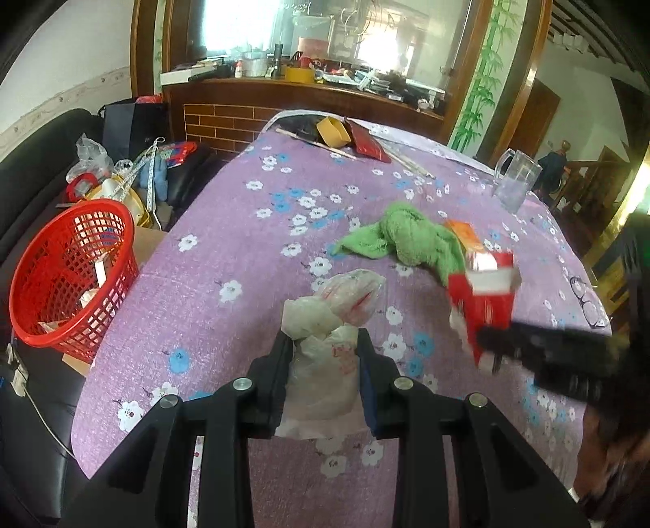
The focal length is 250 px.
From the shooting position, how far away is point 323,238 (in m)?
0.287

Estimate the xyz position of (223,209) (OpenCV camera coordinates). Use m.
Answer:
(-0.127, -0.078, 0.294)

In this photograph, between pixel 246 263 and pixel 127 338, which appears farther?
pixel 246 263

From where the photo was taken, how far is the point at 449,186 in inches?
18.82

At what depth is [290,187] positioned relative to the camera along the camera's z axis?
0.353 metres

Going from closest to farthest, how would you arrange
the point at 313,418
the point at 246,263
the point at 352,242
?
1. the point at 313,418
2. the point at 246,263
3. the point at 352,242

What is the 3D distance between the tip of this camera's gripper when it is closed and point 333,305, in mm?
20

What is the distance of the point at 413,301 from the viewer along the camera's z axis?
0.253 m

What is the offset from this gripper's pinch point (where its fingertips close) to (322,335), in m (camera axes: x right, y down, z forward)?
(0.000, -0.006, -0.021)

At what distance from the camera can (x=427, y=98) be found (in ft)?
2.272

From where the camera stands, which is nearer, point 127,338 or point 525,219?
point 127,338

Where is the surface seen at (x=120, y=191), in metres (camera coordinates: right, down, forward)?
(-0.672, -0.265, 0.592)

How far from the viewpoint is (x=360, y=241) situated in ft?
0.907

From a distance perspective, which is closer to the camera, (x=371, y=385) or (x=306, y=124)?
(x=371, y=385)

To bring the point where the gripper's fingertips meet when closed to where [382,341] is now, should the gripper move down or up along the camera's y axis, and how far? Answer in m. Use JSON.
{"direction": "down", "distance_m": 0.029}

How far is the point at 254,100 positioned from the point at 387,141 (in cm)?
54.9

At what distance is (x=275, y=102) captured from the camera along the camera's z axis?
0.752 m

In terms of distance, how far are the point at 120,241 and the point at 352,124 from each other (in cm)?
52.4

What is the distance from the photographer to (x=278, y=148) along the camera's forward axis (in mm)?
434

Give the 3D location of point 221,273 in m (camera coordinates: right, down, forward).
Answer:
(-0.101, 0.003, 0.233)

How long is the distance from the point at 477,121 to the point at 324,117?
81.1 cm

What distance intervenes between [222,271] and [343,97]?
78.1 cm

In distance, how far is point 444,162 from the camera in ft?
1.934

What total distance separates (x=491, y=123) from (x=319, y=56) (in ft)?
2.552

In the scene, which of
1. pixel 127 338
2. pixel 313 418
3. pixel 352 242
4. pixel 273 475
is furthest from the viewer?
pixel 352 242

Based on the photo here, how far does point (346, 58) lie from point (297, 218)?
0.878 m

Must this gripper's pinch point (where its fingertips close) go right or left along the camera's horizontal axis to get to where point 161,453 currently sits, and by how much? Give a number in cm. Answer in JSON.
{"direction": "left", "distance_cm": 4.2}
